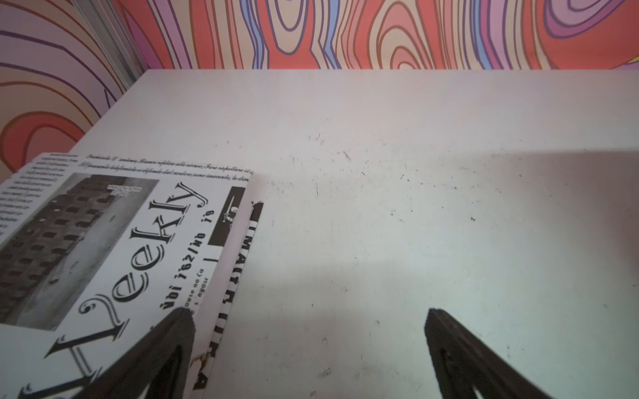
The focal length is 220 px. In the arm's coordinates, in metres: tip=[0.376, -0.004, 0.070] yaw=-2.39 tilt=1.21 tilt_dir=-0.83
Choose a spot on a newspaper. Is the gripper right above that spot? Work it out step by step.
Newspaper: pixel (114, 248)
Where the gripper would land: (319, 350)
Offset right in the picture ~ -0.120 m
Offset up in the picture ~ 0.041 m
Picture right, in the arm's axes = (cos(yaw), sin(yaw)) = (cos(-2.39), sin(-2.39)) = (-0.731, -0.683)
Picture up, in the arm's axes = (-sin(yaw), cos(yaw)) = (0.683, -0.731)
Move = offset right * picture right + offset up * picture up = -0.120 * (-0.731, -0.683) + 0.041 * (0.683, -0.731) = (0.116, 0.052) m
New position = tip + move = (0.376, -0.004) + (0.116, 0.052) = (0.492, 0.048) m
Length of the move = sqrt(0.116**2 + 0.052**2) = 0.127 m
Lined up (within 0.02 m)? 0.127 >= 0.02, so no
